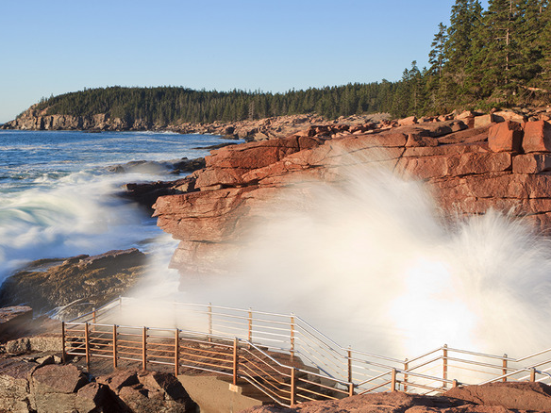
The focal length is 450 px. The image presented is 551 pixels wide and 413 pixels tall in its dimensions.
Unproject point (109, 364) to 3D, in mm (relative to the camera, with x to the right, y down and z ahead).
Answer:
(-4360, 4159, 11557)

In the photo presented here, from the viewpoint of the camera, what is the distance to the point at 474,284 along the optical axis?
14426mm

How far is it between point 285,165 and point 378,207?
3.71 m

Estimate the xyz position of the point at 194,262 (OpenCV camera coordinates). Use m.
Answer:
(-3.32, 2.30, 18.21)

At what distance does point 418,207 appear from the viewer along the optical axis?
15.6 metres

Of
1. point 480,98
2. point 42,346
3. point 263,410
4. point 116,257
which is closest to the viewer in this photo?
point 263,410

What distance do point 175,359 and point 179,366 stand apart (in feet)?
0.70

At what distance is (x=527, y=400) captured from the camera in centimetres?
620

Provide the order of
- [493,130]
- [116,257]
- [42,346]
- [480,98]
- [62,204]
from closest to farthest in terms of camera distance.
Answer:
[42,346] → [493,130] → [116,257] → [62,204] → [480,98]

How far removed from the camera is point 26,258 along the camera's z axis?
80.3ft

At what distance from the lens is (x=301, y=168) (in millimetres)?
16586

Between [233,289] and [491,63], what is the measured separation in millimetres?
55478

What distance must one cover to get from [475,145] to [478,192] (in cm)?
173

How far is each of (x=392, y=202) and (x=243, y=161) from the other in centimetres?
574

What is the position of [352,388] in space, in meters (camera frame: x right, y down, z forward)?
(1.43, 3.41, 8.48)

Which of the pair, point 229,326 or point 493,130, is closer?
point 229,326

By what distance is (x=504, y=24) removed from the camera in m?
67.2

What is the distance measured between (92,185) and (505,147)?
38890 millimetres

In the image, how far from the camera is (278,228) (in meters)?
17.1

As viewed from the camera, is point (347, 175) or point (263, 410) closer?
point (263, 410)

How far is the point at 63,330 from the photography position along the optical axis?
12.0 metres

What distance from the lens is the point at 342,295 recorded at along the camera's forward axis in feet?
52.1

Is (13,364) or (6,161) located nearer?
(13,364)
